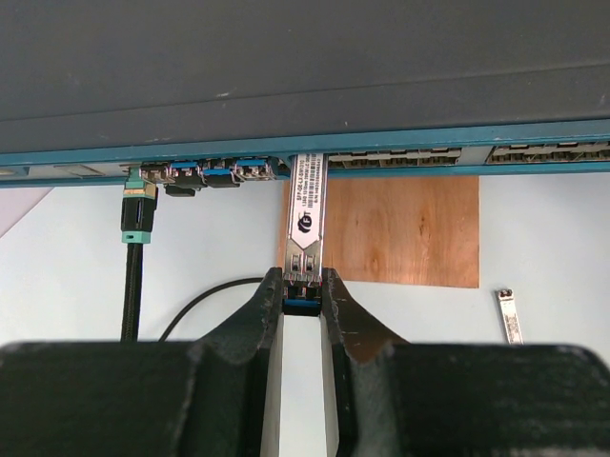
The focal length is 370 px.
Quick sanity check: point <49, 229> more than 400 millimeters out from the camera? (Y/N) Y
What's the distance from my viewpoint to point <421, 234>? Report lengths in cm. The distance from the camera to point <421, 234> is 40.6 centimeters.
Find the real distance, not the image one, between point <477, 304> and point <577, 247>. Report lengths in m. The distance separating point <477, 304> and point <577, 247> is roughly 0.115 meters.
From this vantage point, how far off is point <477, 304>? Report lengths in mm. The depth of point <477, 304> is 394 millimeters.
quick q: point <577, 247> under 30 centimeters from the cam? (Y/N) N
